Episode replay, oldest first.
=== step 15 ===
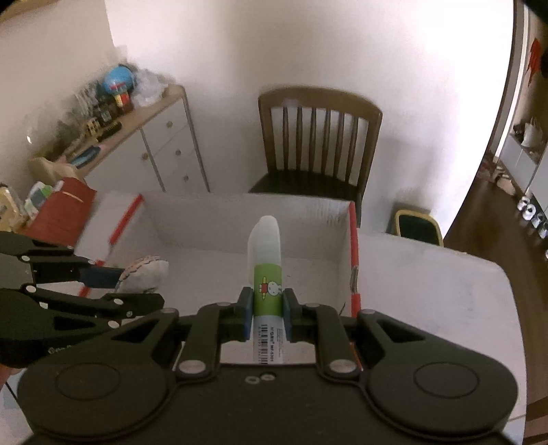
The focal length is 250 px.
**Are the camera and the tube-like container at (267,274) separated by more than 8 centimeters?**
Yes

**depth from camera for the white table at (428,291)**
29.6 centimeters

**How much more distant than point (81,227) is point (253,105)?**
48.5 centimeters

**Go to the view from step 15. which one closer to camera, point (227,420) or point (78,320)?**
Point (227,420)

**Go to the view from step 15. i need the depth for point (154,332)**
7.1 centimeters

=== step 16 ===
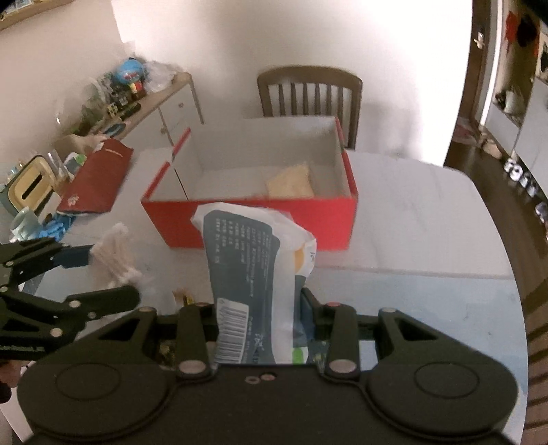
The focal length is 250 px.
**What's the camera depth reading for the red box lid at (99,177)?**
50.1 centimeters

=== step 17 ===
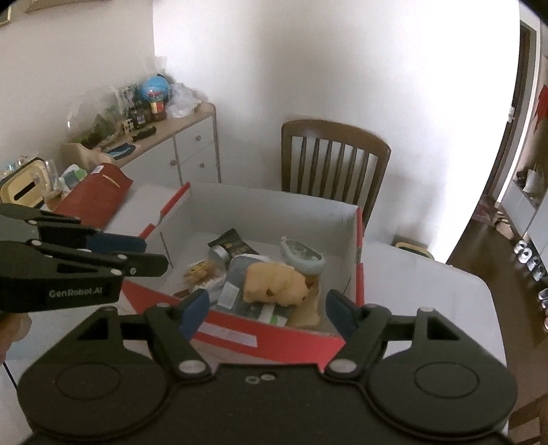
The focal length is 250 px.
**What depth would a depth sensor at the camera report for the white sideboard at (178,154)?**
90.7 centimeters

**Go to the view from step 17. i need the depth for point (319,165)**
105.5 centimeters

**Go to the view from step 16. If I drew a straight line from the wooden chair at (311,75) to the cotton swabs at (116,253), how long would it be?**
103.1 centimeters

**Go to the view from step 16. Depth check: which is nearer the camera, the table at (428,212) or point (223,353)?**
Point (223,353)

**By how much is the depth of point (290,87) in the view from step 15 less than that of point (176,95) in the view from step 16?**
13.3 centimeters

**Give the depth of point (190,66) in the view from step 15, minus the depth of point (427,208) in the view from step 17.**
-16.8 centimeters

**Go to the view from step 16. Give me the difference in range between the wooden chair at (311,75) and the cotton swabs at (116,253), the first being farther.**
72.6 centimeters

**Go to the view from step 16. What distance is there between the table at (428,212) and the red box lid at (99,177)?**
69.7 centimeters

